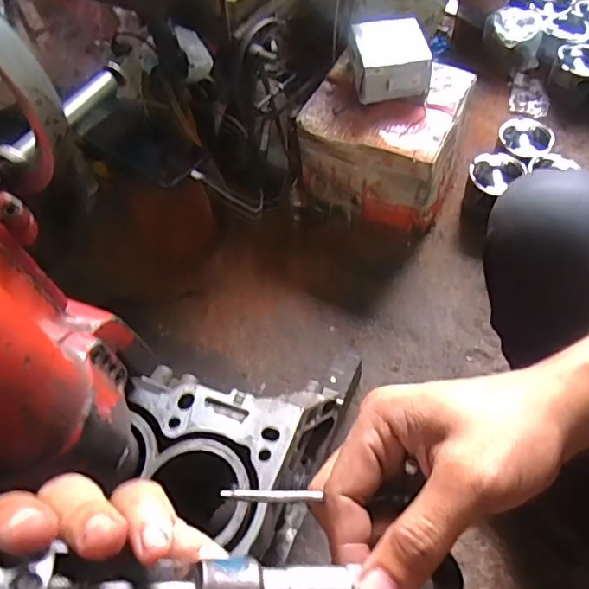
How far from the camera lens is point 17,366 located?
0.29m

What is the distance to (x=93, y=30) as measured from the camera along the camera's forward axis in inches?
39.15

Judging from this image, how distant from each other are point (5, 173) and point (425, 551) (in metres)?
0.32

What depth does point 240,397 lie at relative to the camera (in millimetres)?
491

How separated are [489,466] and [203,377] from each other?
0.61 meters

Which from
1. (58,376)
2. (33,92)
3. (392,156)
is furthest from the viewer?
(392,156)

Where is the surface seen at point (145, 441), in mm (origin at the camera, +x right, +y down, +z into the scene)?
(-117, 118, 482)

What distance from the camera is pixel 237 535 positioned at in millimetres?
439

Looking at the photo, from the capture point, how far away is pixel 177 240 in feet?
2.94

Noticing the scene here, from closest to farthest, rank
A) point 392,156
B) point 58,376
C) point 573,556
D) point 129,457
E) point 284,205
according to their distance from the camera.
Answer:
1. point 58,376
2. point 129,457
3. point 573,556
4. point 392,156
5. point 284,205

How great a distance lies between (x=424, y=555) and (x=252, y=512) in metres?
0.26

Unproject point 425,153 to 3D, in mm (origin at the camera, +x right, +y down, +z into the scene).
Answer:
(188, -203, 766)

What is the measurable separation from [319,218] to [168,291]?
0.879 ft

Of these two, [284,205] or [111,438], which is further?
[284,205]

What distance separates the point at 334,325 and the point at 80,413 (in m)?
0.51

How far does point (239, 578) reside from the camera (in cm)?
20.3

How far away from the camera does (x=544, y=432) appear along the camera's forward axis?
230mm

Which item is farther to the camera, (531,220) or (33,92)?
(531,220)

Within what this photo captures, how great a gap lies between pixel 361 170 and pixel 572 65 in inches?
20.68

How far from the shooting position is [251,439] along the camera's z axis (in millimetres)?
473

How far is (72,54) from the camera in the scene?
3.260 feet

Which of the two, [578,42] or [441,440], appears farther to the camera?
[578,42]

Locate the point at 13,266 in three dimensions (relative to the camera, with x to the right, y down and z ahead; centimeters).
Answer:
(-16.9, -1.9, 36.9)
